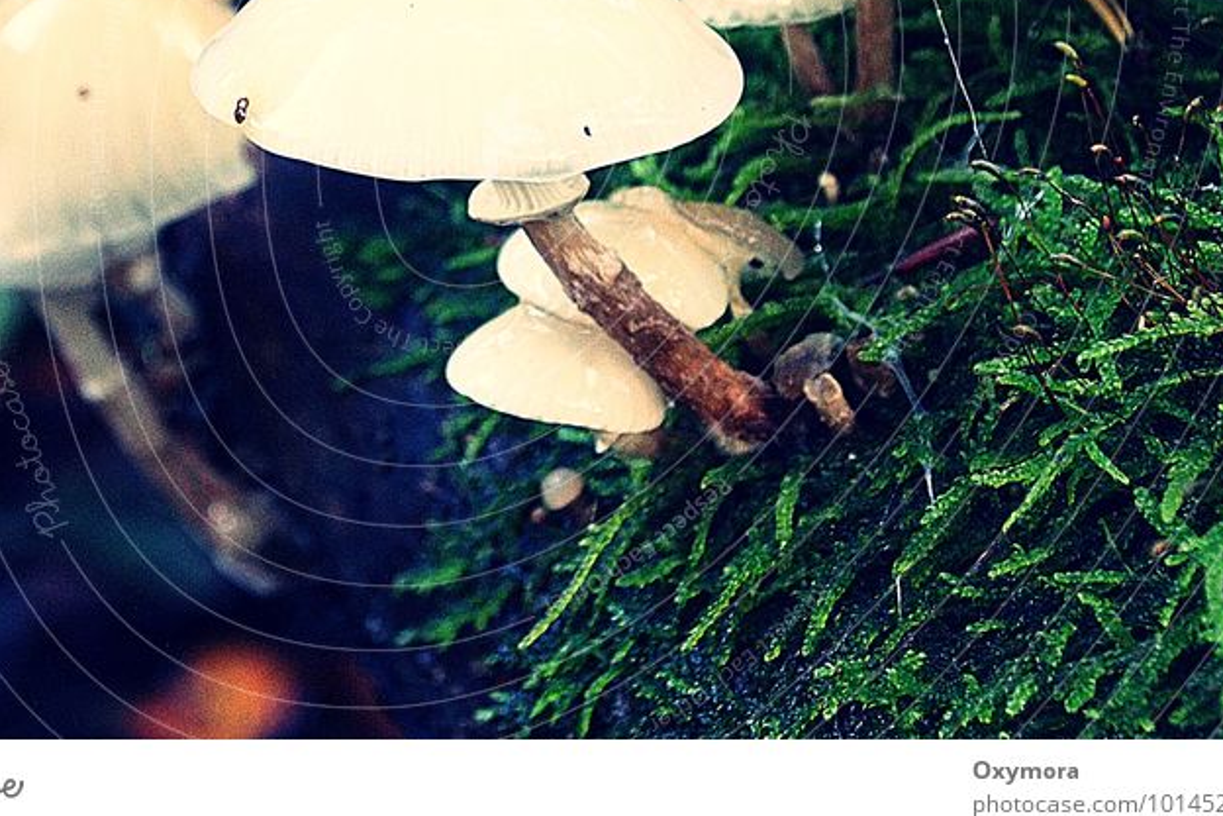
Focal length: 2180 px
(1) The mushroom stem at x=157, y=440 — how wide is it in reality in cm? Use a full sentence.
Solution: The true width of the mushroom stem at x=157, y=440 is 0.5 centimeters.
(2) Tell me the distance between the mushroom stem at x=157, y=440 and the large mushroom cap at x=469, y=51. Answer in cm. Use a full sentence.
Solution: The estimated distance from the large mushroom cap at x=469, y=51 to the mushroom stem at x=157, y=440 is 8.4 centimeters.
